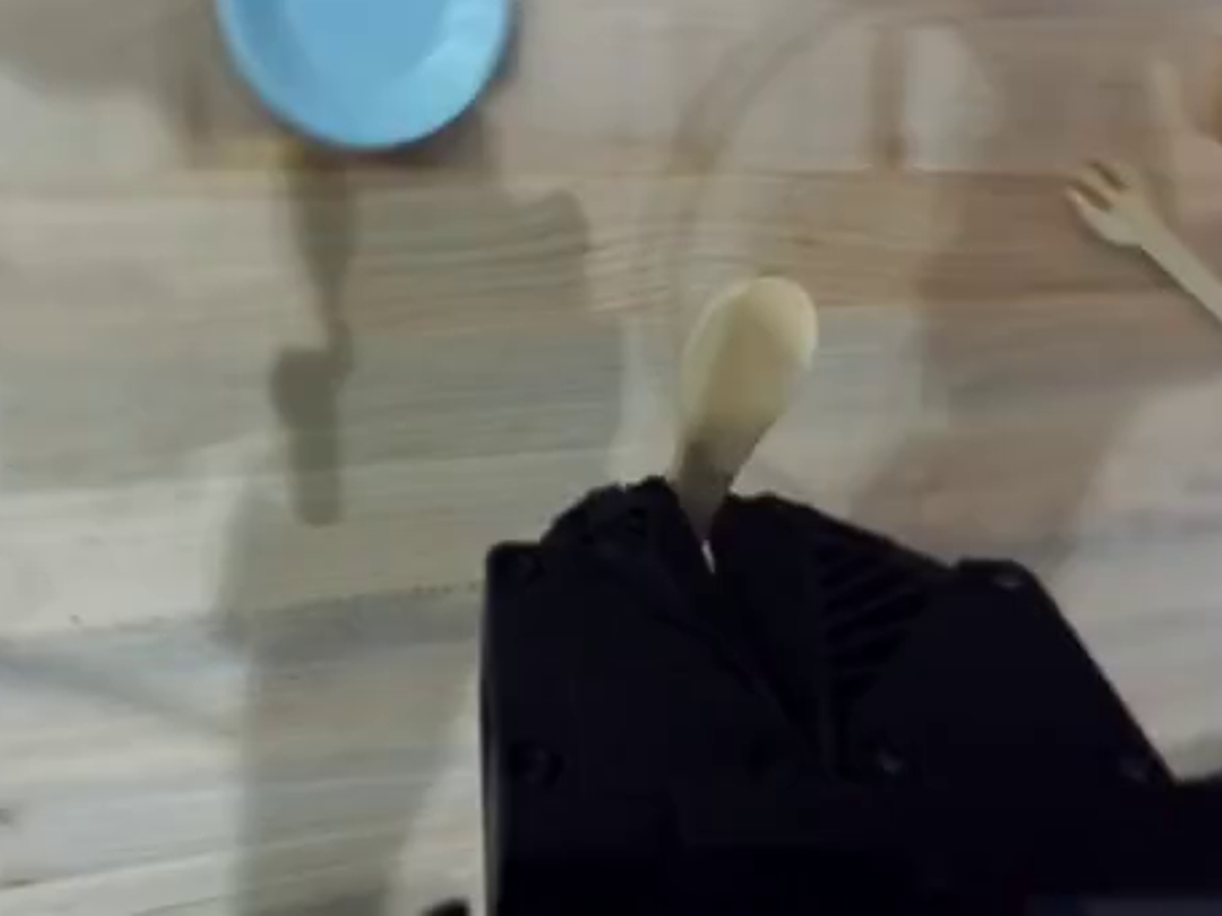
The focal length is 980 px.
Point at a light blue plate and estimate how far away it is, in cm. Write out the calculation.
Position in the image: (363, 28)
Opposite edges: (229, 49), (500, 49)
Size in the image = 500 - 229 = 271 px
Physical size ≈ 7.5 cm
Distance from the camera = focal length × physical size / size in the image = 980 × 7.5 / 271 = 27.1 cm
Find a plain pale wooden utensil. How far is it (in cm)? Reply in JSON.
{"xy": [1110, 200], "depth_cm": 36.2}
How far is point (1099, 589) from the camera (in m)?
0.423
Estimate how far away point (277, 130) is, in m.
0.279
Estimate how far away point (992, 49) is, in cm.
33.3
